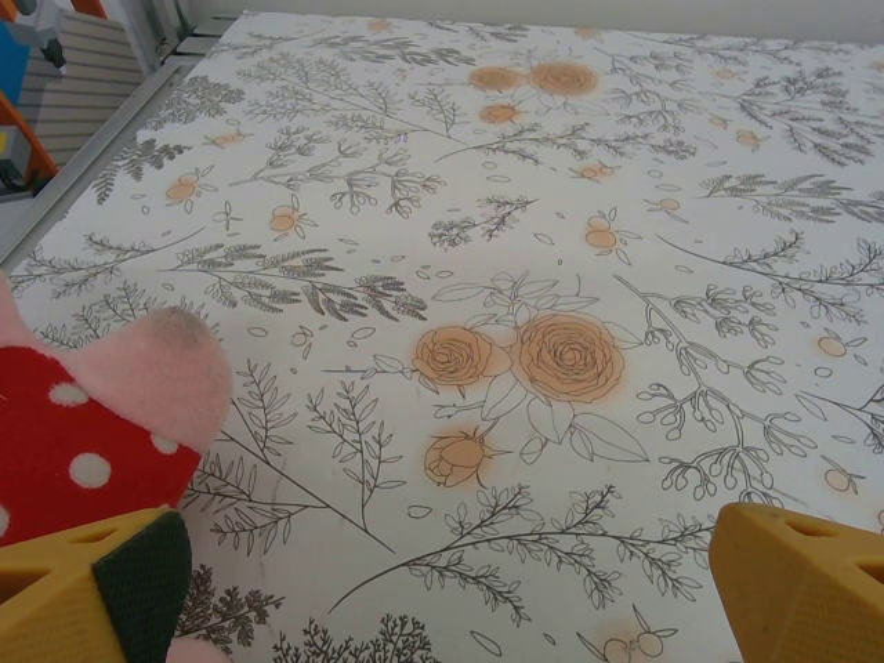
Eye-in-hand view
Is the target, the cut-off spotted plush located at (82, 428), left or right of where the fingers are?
left

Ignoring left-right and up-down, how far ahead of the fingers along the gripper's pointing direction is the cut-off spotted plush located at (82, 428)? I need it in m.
0.029

